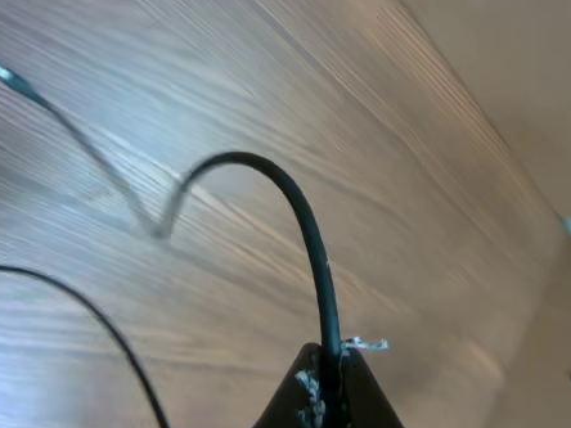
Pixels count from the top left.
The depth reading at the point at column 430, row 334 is 75.3 cm.
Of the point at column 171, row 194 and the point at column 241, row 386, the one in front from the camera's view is the point at column 171, row 194.
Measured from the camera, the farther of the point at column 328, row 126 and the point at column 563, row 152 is the point at column 563, row 152.
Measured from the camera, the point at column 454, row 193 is 71.9 cm away.
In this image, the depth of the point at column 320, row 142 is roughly 55.8 cm.
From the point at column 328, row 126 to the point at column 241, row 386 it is 36.4 cm.
